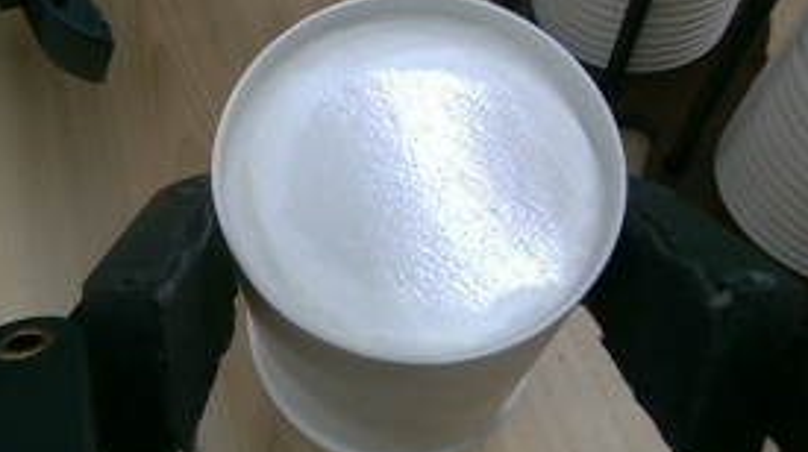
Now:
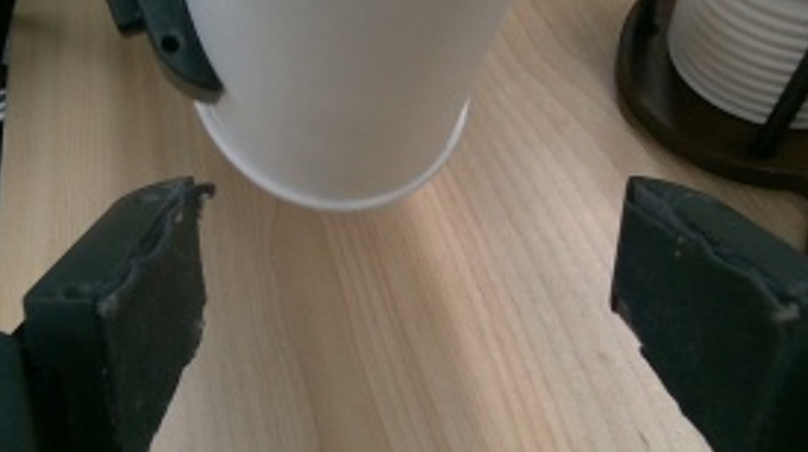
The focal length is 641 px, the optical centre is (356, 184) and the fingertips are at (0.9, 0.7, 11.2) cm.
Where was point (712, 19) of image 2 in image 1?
out of view
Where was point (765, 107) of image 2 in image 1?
[607, 53]
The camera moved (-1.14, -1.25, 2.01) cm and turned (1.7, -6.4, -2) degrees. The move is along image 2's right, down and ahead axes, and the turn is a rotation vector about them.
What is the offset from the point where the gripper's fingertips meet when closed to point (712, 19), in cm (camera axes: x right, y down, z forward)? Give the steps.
In image 1: out of view, so can't triangulate
Estimated depth ≈ 20.1 cm
Right of the camera = (x - centre x) * depth / focal length = (712 - 356) * 20.1 / 641 = 11.2 cm
Down from the camera = (y - centre y) * depth / focal length = (19 - 184) * 20.1 / 641 = -5.2 cm
Offset = (right, down, depth) - fingertips = (11.2, -5.2, 20.1) - (0.9, 0.7, 11.2) = (10.3, -5.9, 8.9) cm
Is that point where the fingertips would close? no
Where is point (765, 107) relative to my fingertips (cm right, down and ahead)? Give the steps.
In image 1: (607, 53)
Lens distortion: small
Corrected for the turn = (607, 53) rotated by (-1.7, 6.4, 2) degrees = (696, 77)
Shift in x = 696 - 765 = -69 px
Pixels from centre = 696 - 356 = 340 px
Depth = (focal length * move right - pixels from centre * move ahead) / shift = (641 * (-1.14) - 340 * 2.01) / (-69) = (-730.74 - 683.4) / (-69) = -1414.14 / (-69) = 20.5 cm
Right of the camera = (x - centre x) * depth / focal length = (765 - 356) * 20.5 / 641 = 13.1 cm
Down from the camera = (y - centre y) * depth / focal length = (107 - 184) * 20.5 / 641 = -2.5 cm
Offset = (right, down, depth) - fingertips = (13.1, -2.5, 20.5) - (0.9, 0.7, 11.2) = (12.2, -3.2, 9.3) cm
Is that point where the fingertips would close? no
